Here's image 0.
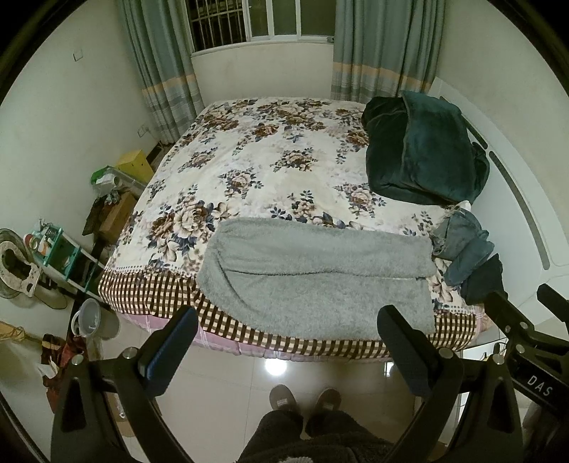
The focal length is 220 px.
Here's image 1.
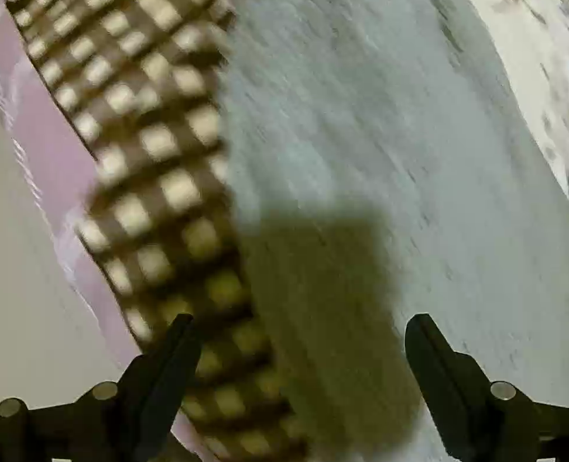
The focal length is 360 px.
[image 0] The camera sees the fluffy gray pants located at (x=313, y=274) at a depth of 73.1 cm.
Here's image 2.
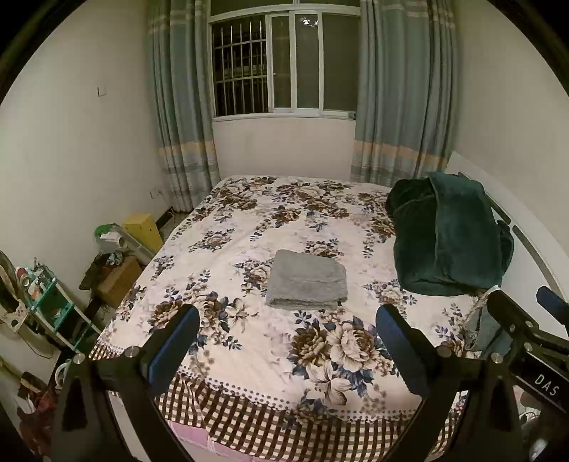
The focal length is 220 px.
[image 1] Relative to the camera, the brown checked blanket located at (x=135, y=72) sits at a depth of 20.4 cm.
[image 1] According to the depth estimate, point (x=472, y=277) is 19.8 cm from the camera.
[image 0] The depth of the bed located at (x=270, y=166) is 105.3 cm.
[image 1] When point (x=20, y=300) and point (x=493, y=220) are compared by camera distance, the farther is point (x=20, y=300).
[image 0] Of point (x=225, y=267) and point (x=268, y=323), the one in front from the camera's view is point (x=268, y=323).
